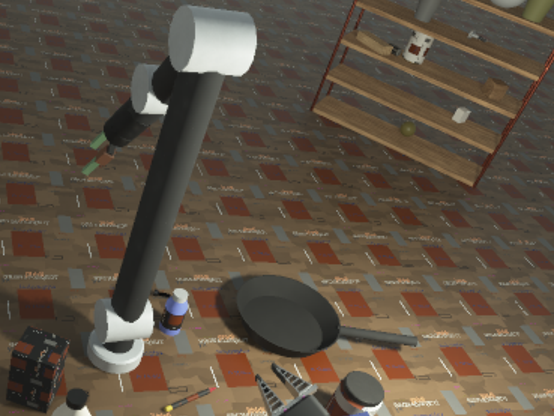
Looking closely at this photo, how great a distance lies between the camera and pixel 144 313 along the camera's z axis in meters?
1.171

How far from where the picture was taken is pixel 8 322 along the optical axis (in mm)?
1207

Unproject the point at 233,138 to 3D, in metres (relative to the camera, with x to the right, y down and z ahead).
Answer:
(-0.141, -0.219, 2.147)

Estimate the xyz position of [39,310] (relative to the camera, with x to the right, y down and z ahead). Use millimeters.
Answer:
(-471, 202, 1260)

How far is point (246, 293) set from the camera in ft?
4.886

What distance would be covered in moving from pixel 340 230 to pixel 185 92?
1065mm

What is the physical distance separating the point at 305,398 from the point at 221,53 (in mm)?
495

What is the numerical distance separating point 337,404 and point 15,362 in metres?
0.593

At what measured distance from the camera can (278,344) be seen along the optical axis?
1413 mm

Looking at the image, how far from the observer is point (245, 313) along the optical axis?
146.1 centimetres

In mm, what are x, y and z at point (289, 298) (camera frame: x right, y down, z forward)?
(28, 211, 1553)

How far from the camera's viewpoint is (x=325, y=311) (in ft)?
4.991

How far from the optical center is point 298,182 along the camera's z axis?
2.046m

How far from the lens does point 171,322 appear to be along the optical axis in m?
1.308

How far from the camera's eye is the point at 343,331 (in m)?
1.464
